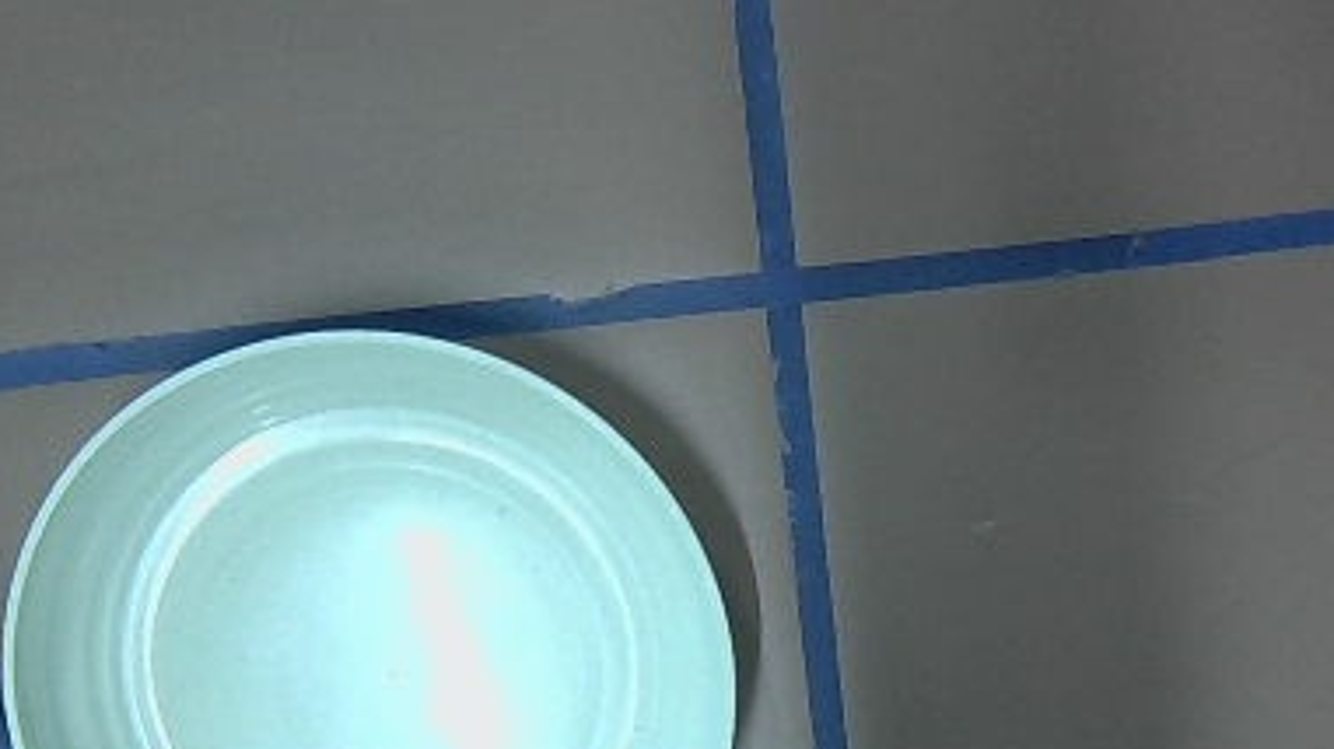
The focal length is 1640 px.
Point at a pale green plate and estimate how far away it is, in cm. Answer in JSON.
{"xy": [372, 649], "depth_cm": 46.5}
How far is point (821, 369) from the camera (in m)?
0.460
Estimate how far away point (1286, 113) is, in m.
0.452
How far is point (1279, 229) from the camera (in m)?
0.458
